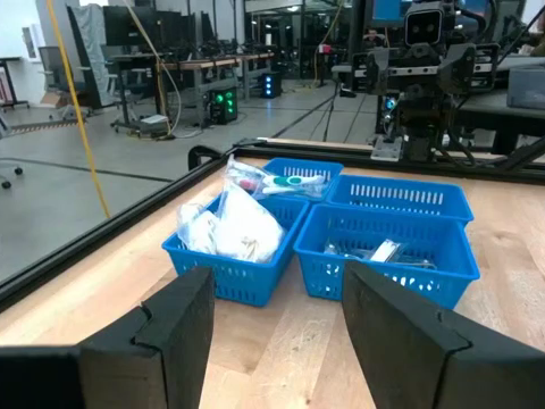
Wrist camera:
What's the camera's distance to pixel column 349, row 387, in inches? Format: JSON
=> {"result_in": 10.5}
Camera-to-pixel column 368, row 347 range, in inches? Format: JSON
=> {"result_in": 3.5}
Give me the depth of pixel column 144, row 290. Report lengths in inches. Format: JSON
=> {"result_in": 14.5}
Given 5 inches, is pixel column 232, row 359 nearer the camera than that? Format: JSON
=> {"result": false}
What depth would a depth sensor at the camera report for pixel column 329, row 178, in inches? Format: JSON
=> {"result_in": 22.5}
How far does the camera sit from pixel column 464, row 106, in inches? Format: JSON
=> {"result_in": 38.9}
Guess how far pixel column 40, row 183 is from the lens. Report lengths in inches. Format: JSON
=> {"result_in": 120.7}
